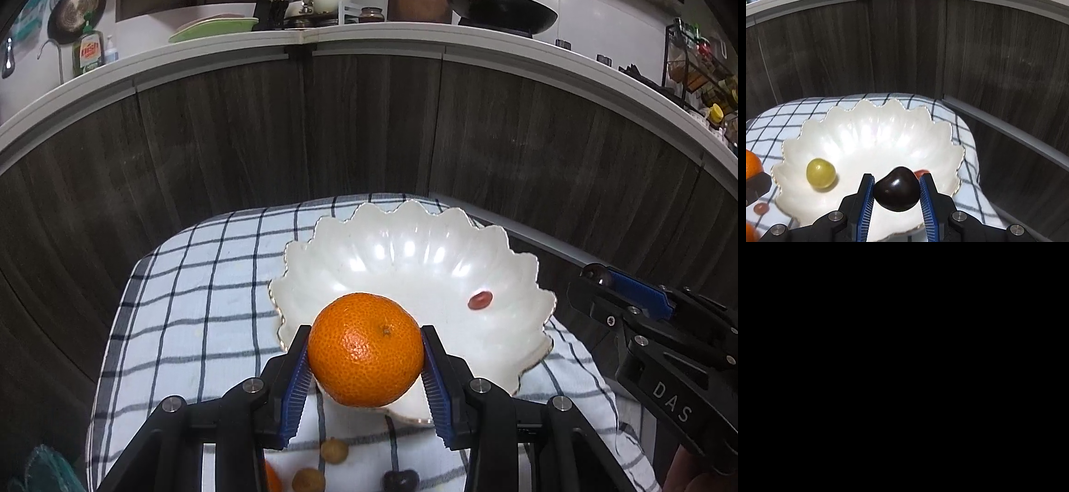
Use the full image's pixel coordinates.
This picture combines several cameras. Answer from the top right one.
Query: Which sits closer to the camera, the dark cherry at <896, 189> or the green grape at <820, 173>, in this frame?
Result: The dark cherry.
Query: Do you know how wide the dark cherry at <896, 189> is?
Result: 2.7 centimetres.
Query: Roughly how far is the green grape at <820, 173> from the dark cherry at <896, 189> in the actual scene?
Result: 20.1 centimetres.
